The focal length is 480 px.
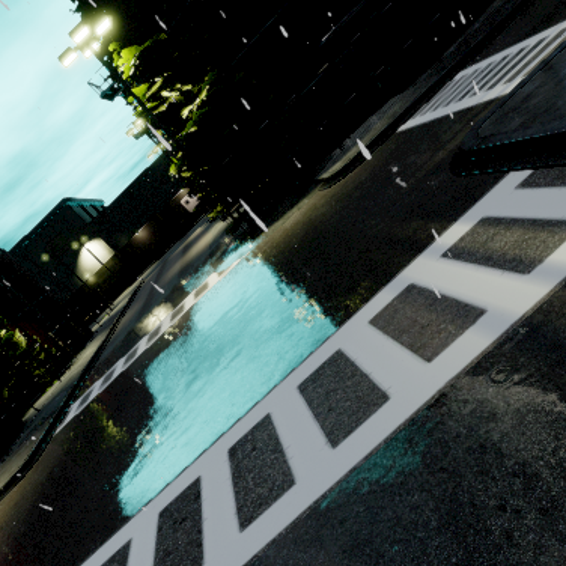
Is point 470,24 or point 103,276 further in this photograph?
point 103,276

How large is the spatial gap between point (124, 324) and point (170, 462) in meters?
27.7

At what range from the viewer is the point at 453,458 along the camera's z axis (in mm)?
4031

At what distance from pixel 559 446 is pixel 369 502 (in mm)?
1630

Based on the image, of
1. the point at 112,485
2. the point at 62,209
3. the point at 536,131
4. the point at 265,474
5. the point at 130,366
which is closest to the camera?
the point at 265,474

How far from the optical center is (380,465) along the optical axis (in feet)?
14.9

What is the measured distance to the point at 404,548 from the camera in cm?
366

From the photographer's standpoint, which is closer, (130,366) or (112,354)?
(130,366)

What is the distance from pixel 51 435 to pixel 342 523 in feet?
59.6

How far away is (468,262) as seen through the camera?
6426mm

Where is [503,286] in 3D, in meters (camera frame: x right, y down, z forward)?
(2.40, 0.06, 5.48)

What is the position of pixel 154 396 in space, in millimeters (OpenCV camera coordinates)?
(-3439, 3018, 12394)

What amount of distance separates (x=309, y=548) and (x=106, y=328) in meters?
42.4

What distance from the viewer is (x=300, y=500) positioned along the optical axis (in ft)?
16.2

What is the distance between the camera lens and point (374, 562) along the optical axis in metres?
3.74

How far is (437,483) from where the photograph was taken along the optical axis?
3.94 m

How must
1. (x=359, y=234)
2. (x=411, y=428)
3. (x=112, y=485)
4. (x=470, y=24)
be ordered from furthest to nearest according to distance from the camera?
1. (x=470, y=24)
2. (x=359, y=234)
3. (x=112, y=485)
4. (x=411, y=428)

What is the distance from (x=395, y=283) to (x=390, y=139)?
1039cm

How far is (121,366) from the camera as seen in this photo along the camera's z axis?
796 inches

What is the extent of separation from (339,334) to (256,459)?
2.29m

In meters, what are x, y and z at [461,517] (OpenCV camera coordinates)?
(1.29, 1.72, 3.55)

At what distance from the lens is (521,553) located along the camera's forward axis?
3.07 m
